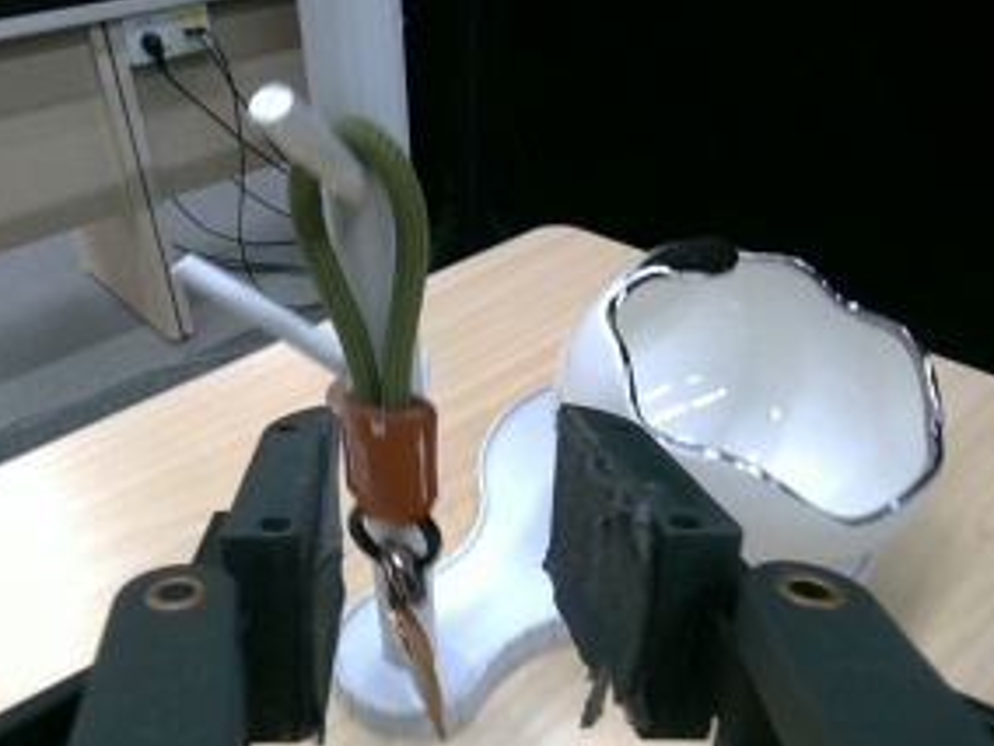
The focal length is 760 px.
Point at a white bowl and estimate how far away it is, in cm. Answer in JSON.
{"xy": [768, 376], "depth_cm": 32.4}
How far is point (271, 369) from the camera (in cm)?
46.3
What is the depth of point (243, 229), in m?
2.12
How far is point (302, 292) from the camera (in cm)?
198.9
